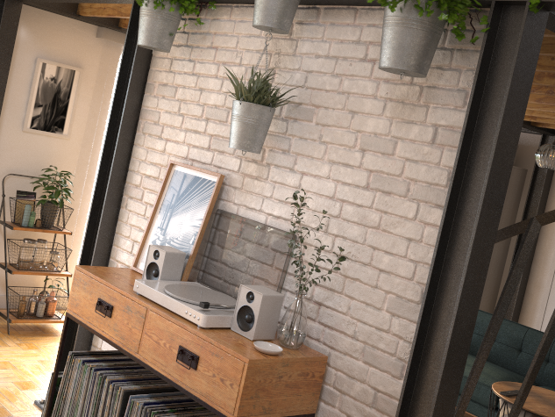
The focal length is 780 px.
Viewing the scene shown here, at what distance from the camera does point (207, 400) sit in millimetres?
2914

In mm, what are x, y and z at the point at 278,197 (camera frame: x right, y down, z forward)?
(3, -50, 3400)

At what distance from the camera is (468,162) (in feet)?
8.92

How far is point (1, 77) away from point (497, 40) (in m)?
3.94

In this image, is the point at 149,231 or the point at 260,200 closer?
the point at 260,200

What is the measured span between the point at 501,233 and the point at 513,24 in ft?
2.43

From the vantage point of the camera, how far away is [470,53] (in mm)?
2798

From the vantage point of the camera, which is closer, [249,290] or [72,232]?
[249,290]

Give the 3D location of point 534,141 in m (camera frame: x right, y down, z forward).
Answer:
(2.48, -0.65, 7.72)

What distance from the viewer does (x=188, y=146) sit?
388 cm

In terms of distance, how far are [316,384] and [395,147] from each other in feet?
3.15

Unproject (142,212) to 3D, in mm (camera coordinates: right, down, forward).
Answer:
(-719, 19, 4101)

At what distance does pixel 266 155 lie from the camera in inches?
137

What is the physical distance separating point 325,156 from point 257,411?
1.06 metres

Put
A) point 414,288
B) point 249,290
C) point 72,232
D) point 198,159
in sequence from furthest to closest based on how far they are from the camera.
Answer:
point 72,232 → point 198,159 → point 249,290 → point 414,288

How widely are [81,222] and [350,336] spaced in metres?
3.83

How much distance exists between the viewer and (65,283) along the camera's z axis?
6.38 m

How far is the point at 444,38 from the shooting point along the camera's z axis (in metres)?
2.88

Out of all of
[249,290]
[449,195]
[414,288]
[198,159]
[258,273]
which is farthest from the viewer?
[198,159]

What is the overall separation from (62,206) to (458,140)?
3783mm

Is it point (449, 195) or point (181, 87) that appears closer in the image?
point (449, 195)

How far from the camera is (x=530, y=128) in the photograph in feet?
23.6

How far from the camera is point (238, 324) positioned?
311 cm
